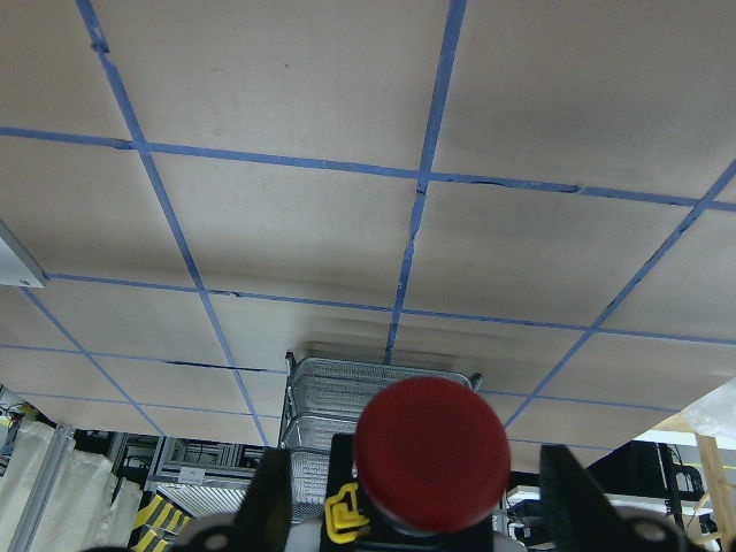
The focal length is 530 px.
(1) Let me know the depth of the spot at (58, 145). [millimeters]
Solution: 456mm
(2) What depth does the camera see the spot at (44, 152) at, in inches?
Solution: 18.3in
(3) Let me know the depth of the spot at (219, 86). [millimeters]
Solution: 391mm
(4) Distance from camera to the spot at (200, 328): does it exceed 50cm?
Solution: yes
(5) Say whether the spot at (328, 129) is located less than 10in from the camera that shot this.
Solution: no
